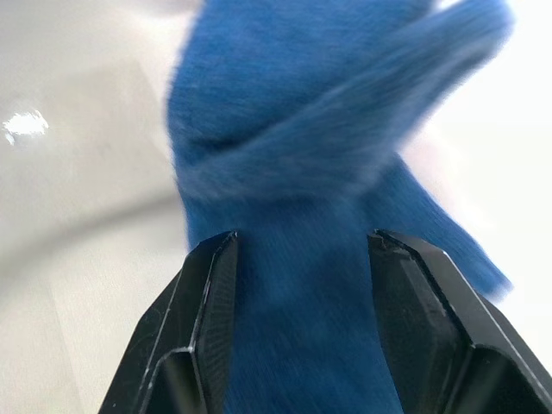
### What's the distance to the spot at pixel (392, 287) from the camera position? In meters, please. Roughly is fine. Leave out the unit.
0.08

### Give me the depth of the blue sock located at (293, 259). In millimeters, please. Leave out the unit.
97

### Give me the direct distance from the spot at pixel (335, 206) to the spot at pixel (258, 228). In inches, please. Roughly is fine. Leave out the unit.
1

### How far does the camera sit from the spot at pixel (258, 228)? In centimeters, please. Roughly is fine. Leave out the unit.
10

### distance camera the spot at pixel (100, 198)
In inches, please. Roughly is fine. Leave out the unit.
5

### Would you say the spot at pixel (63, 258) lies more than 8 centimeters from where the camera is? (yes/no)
Yes

